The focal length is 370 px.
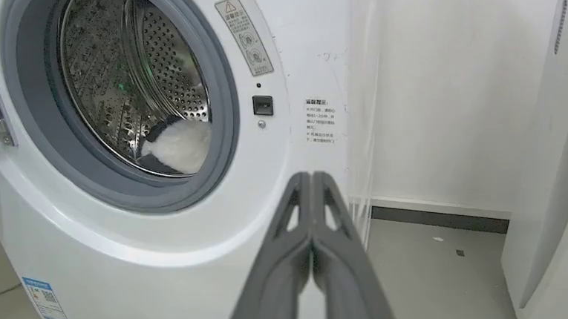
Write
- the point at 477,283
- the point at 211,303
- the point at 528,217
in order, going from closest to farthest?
the point at 211,303 < the point at 528,217 < the point at 477,283

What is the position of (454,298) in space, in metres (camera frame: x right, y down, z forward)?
(0.359, 0.295, 0.747)

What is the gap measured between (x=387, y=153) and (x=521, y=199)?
0.331 m

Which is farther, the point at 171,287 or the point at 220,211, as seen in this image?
the point at 171,287

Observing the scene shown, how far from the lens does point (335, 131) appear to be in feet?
1.226

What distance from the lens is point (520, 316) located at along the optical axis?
24.97 inches

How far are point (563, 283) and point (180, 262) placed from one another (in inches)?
23.51

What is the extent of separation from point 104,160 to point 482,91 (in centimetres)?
76.3

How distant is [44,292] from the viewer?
2.264 feet

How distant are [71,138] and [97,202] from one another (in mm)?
111

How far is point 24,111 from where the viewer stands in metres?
0.525

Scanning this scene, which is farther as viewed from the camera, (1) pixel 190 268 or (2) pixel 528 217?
(2) pixel 528 217

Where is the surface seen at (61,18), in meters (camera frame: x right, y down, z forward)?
(-0.319, -0.203, 0.538)

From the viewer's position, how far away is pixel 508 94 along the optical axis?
0.764m

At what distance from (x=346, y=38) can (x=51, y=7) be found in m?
0.417

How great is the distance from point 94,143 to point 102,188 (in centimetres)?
10.4

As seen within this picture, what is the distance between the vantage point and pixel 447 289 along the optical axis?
0.772m

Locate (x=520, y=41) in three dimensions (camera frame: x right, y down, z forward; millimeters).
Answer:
(481, -241, 714)

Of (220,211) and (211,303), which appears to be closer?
(220,211)

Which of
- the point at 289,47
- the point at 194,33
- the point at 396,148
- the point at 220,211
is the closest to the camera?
the point at 289,47

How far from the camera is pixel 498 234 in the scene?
0.917 metres

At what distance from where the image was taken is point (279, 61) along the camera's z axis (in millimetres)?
380

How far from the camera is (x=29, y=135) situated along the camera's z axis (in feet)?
1.781
